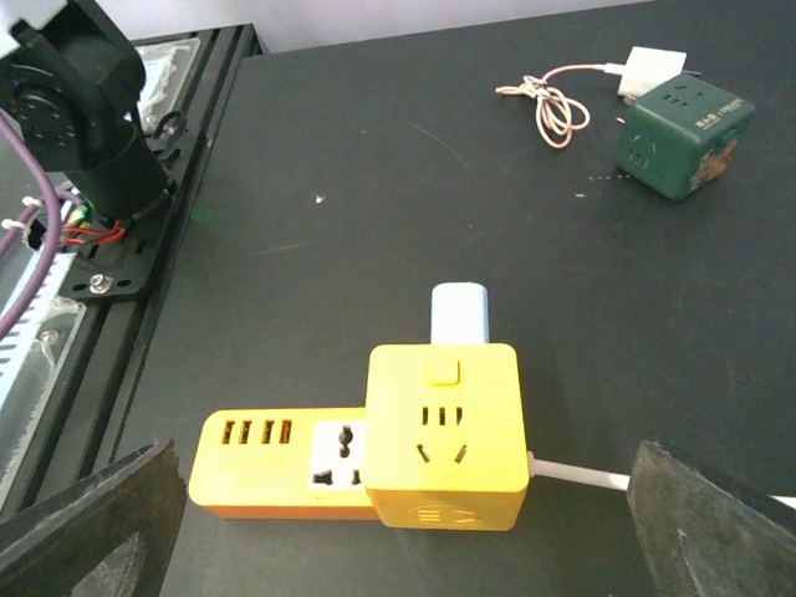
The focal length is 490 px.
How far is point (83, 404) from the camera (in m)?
0.31
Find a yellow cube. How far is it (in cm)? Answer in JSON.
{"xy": [445, 453], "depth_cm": 17.4}
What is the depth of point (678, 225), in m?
0.33
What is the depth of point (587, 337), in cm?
29.2
